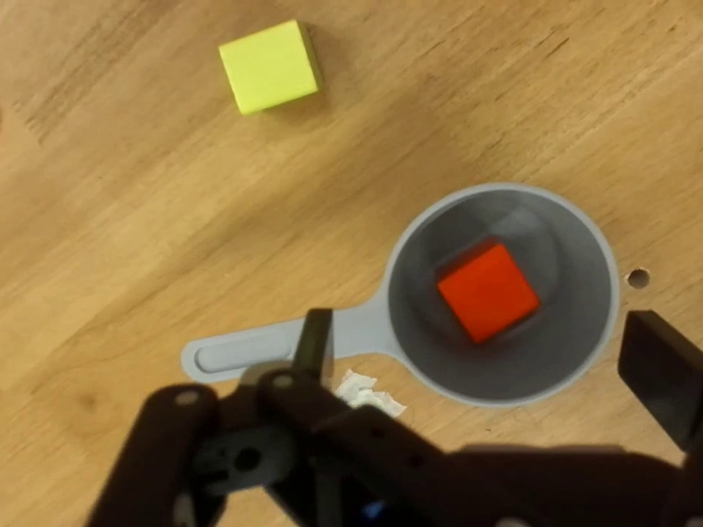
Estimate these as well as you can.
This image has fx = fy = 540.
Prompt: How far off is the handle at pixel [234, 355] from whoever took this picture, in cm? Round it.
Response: 21 centimetres

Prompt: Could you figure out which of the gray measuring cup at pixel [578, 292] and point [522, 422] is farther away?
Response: point [522, 422]

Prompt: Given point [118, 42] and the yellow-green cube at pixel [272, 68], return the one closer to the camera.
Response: the yellow-green cube at pixel [272, 68]

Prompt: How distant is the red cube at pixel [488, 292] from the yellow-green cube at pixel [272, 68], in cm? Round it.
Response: 13 centimetres

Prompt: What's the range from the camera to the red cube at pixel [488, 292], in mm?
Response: 225 millimetres

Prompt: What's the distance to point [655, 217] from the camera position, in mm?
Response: 239 millimetres

